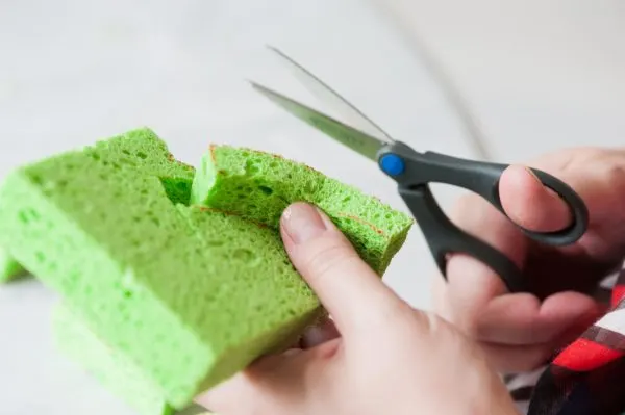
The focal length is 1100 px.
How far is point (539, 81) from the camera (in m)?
0.725
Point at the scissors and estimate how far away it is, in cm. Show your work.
Pixel: (425, 174)
Endpoints: (253, 83), (572, 242)
Span in pixels = √((572 - 253)² + (242 - 83)²) = 356 px
Actual span ≈ 17.2 cm
Distance from the camera = focal length × actual span / span in pixels = 1100 × 17.2 / 356 = 53.1 cm
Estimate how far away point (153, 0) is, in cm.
70.4
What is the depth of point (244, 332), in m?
0.401
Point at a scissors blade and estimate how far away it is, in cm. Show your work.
Pixel: (326, 124)
Endpoints: (250, 82), (377, 151)
Span in pixels = √((377 - 250)² + (151 - 82)²) = 145 px
Actual span ≈ 7.3 cm
Distance from the camera = focal length × actual span / span in pixels = 1100 × 7.3 / 145 = 55.4 cm
